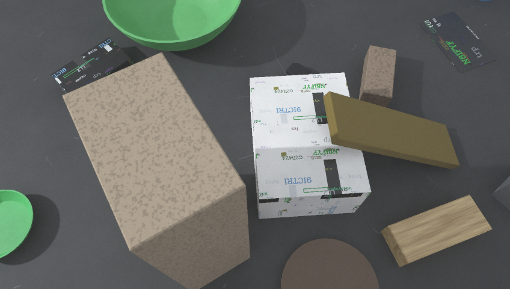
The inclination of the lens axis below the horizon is 63°.
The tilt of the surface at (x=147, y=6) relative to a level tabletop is 37°.
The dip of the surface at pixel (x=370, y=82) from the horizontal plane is 0°.
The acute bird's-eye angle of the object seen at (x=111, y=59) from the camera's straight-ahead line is 45°.
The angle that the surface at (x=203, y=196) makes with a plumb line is 90°.
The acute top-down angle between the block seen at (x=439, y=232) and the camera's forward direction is 70°.
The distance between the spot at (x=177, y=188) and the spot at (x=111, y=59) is 299 millimeters.
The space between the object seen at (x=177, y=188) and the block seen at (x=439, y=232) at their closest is 125 millimeters.
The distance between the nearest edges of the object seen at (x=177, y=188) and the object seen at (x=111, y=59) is 144 millimeters.
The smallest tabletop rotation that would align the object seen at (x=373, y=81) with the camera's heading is 14°.
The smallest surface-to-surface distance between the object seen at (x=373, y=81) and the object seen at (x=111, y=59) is 261 millimeters.
